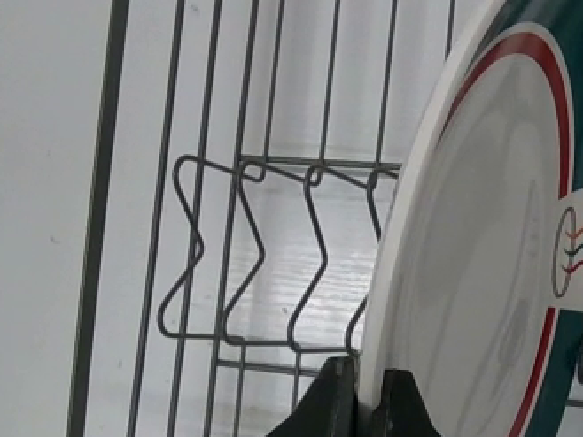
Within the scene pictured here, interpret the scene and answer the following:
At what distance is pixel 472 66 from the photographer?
148 mm

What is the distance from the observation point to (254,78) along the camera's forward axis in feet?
1.342

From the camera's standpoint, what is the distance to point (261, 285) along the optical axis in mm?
390

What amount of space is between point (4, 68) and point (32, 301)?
5.63 inches

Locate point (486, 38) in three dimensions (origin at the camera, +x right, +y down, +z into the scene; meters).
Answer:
(0.042, -0.039, 0.149)

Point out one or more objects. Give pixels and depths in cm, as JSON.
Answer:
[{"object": "ringed plate", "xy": [498, 239], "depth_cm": 20.2}]

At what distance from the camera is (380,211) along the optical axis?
37.6cm

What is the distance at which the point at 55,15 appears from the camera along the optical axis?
45.5 cm

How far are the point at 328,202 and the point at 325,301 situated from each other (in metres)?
0.054

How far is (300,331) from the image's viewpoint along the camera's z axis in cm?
37.9

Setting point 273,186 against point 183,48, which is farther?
point 183,48

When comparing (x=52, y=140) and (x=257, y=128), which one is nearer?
(x=257, y=128)

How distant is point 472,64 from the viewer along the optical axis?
0.147 meters

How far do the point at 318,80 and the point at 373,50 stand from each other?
0.113 feet

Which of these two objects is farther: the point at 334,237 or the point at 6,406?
the point at 6,406

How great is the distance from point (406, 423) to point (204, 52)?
0.349 meters

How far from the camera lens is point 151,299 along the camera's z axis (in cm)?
40.9

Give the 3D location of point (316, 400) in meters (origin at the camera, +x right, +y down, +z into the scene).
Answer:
(0.004, 0.030, 0.115)
